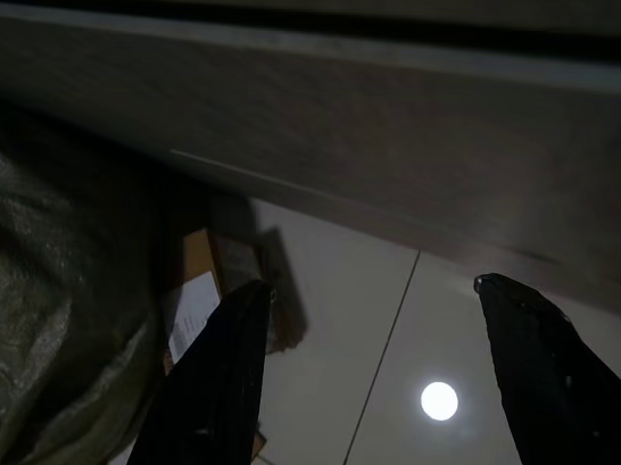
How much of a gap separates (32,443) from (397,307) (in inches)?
16.79

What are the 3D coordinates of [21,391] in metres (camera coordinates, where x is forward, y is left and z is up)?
(0.388, 0.239, -0.132)

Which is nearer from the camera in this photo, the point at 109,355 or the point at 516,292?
the point at 516,292

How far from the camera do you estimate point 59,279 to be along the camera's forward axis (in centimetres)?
39.3

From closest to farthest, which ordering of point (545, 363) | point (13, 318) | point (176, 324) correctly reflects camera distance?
1. point (545, 363)
2. point (13, 318)
3. point (176, 324)

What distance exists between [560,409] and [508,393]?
0.019 m

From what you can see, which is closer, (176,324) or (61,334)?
(61,334)

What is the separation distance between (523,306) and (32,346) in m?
0.413

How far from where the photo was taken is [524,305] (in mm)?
87

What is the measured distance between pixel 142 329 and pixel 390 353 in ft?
1.033

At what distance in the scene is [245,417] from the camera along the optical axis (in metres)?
0.081

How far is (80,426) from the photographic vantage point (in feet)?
1.496

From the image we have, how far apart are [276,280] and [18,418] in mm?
347

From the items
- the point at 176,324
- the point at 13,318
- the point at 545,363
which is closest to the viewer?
the point at 545,363

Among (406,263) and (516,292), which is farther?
(406,263)

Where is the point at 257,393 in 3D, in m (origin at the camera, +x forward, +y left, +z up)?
(0.090, 0.010, -0.031)

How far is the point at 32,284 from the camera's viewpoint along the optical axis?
38.0cm

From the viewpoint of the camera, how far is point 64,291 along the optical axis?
39.4 centimetres

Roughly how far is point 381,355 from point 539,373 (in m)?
0.560

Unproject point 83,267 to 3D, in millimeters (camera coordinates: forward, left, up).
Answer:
(407, 197, -31)

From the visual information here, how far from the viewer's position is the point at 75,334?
40.2 centimetres

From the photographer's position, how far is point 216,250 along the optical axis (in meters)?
0.553

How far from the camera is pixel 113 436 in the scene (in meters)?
0.511
